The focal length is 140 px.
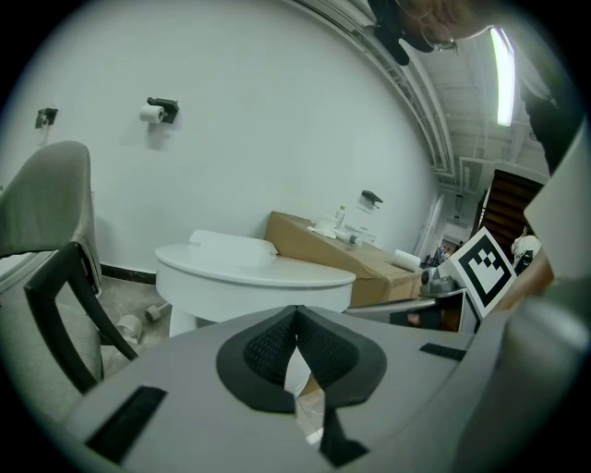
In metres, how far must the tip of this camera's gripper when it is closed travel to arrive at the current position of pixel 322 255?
0.342

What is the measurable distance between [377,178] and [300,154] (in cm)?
94.1

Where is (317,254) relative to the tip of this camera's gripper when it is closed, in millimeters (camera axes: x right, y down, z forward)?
(72, 1, 355)

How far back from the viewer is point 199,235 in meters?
0.551

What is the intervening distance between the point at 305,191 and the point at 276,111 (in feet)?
1.871

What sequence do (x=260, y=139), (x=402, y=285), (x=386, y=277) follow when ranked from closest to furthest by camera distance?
1. (x=386, y=277)
2. (x=402, y=285)
3. (x=260, y=139)

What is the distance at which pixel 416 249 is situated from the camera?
277.4 cm

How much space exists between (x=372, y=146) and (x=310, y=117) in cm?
73.6

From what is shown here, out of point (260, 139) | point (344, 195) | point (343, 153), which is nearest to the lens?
point (260, 139)

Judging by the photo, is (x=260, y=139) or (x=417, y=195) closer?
(x=260, y=139)

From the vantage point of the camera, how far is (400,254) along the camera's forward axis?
467 mm

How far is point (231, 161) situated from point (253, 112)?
330 millimetres

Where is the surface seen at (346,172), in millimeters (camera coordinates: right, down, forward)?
(455, -565, 1086)

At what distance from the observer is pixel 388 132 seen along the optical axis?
1152 mm

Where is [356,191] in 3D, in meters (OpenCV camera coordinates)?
(0.597, -0.441, 1.214)

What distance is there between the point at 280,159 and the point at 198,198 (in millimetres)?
549

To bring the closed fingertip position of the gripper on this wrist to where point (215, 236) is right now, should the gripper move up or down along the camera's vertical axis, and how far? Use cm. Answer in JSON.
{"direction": "up", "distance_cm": 6.0}

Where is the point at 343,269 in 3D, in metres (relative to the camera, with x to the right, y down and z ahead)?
(0.134, 0.083, 0.361)

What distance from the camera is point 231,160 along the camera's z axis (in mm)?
699

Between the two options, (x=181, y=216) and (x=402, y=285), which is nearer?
(x=402, y=285)

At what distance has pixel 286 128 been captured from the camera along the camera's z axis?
0.762 m

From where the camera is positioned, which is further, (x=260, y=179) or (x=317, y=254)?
(x=260, y=179)

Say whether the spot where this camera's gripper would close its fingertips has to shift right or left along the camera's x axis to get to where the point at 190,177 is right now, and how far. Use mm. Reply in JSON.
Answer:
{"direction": "left", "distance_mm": 570}

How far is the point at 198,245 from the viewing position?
0.472 m

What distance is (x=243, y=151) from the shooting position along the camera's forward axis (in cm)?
70.8

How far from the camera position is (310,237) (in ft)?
1.687

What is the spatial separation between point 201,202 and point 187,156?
270mm
